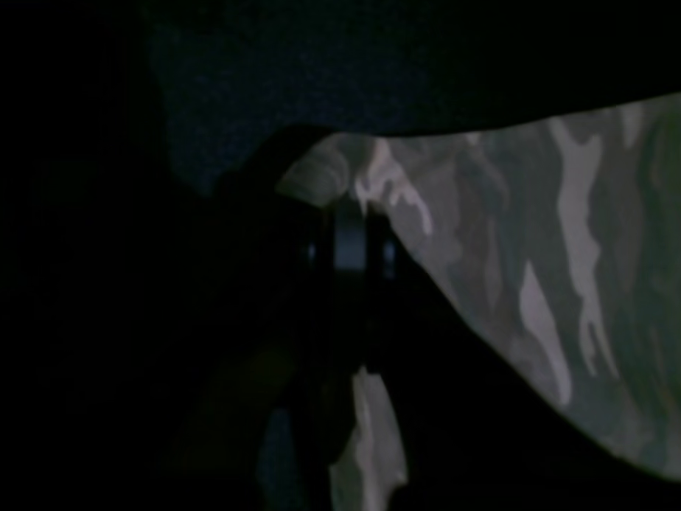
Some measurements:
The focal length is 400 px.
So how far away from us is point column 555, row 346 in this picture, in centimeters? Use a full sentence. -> The z-distance from the camera to point column 555, row 346 is 14.3 cm.
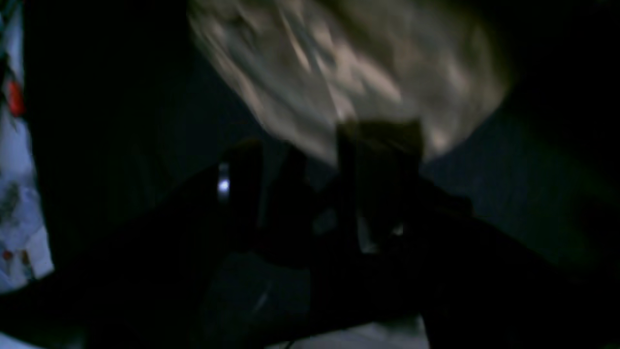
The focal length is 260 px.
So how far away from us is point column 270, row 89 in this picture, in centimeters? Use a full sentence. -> The z-distance from the camera to point column 270, row 89 is 17.2 cm.
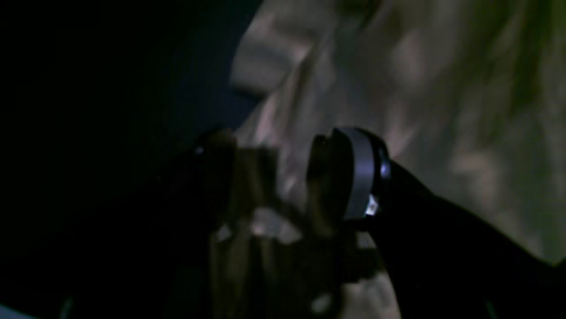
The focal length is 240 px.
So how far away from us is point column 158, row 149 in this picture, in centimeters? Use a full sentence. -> The z-distance from the camera to point column 158, row 149 is 18.2 cm.
